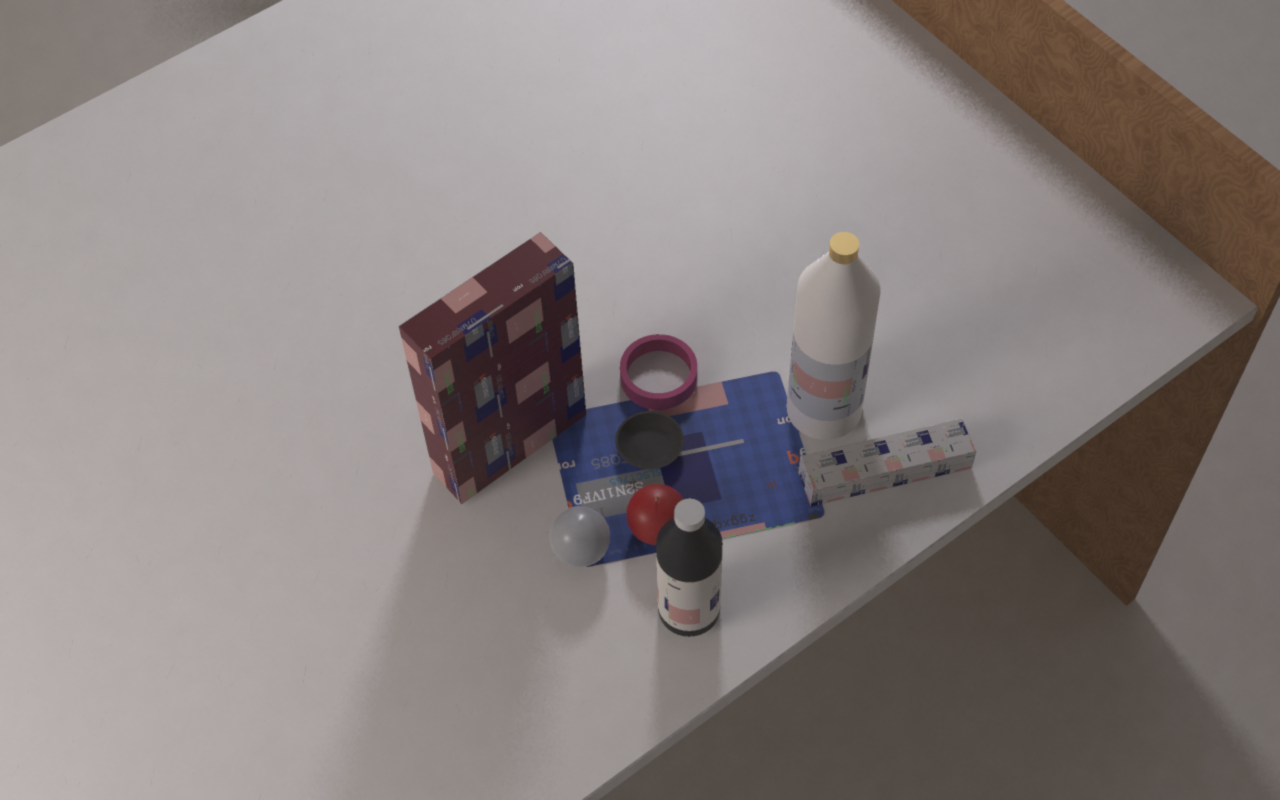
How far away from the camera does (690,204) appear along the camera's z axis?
87.94 inches

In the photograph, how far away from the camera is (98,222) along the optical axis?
223.8 cm

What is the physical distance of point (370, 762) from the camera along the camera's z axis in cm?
183.7

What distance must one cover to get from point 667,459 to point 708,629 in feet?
0.71

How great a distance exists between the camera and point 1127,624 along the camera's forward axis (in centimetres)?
277.2

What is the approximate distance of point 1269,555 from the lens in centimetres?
283.3

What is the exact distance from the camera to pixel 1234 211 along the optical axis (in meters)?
2.07

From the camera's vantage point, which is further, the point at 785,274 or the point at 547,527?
the point at 785,274

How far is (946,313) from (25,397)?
3.630 feet

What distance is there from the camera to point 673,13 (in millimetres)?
2417

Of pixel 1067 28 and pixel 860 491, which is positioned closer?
pixel 860 491

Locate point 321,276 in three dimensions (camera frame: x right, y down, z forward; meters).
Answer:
(-0.395, -0.153, 2.184)

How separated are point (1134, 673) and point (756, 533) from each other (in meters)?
1.02

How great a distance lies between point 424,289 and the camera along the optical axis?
2.17 metres

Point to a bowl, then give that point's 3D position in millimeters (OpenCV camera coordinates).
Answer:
[649,440], at (11, 47, 2038)

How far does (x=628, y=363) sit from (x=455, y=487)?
26.4 cm

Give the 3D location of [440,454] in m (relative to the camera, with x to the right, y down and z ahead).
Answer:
(-0.220, 0.060, 1.946)

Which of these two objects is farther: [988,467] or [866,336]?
[988,467]
